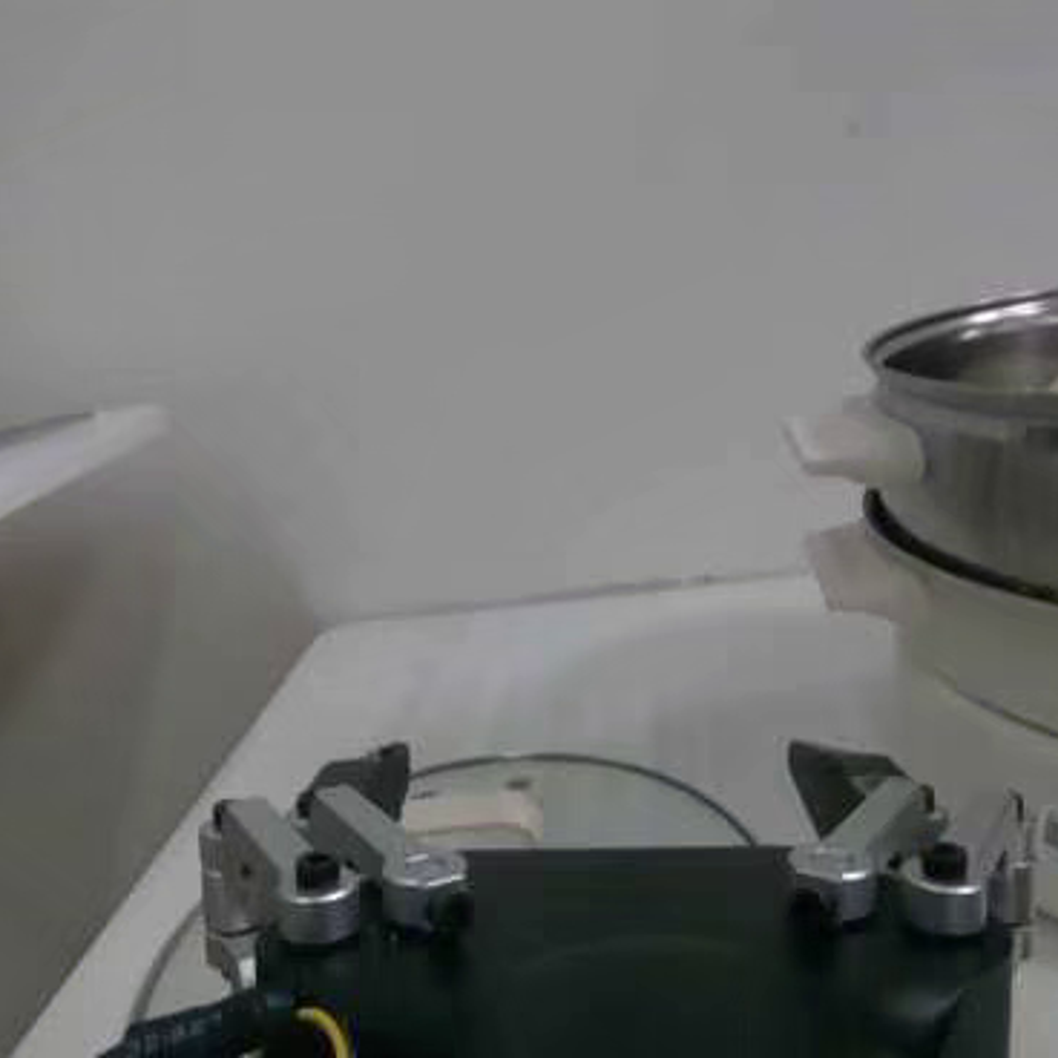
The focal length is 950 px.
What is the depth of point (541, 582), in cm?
77.2
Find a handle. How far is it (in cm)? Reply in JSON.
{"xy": [852, 441], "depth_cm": 37.9}
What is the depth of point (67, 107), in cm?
67.5
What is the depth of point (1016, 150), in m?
0.640
